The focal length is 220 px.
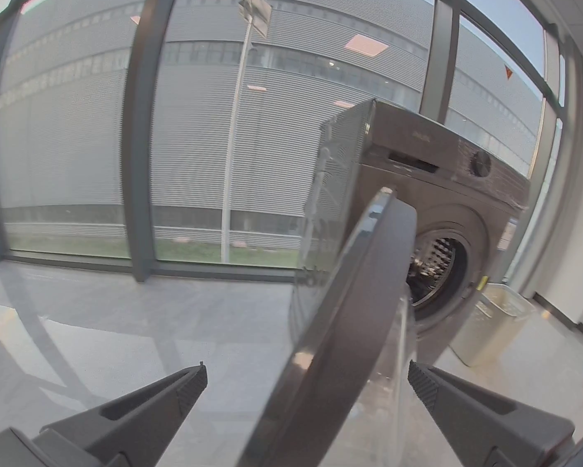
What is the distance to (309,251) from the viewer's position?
667 mm

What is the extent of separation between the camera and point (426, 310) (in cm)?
58.6

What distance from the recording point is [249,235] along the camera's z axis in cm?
119.9

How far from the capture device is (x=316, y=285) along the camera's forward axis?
0.545 metres

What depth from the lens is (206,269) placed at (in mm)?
1182

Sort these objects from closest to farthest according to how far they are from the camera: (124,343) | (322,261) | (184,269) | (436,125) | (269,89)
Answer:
(436,125) < (322,261) < (124,343) < (269,89) < (184,269)

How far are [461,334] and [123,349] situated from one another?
1511mm

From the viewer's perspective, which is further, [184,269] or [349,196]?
[184,269]

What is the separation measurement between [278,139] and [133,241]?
889 millimetres

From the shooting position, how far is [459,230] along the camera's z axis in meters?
0.451

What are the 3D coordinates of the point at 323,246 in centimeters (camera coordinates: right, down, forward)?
(7.8, 3.1, 52.7)

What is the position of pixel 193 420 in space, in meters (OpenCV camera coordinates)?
(-0.304, 0.543, 0.459)

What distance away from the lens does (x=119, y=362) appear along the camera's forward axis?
572mm

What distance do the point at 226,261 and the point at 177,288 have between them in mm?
320

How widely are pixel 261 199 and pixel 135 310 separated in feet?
2.729

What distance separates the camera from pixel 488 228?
45.2 centimetres

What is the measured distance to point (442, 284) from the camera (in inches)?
23.85

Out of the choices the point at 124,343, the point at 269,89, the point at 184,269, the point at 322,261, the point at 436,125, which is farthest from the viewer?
the point at 184,269

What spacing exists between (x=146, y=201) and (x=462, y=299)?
1.455m

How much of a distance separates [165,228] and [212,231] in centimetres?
27.6

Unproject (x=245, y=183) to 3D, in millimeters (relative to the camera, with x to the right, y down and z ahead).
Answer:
(-234, -259, 1089)

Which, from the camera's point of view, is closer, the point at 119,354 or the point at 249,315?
the point at 119,354
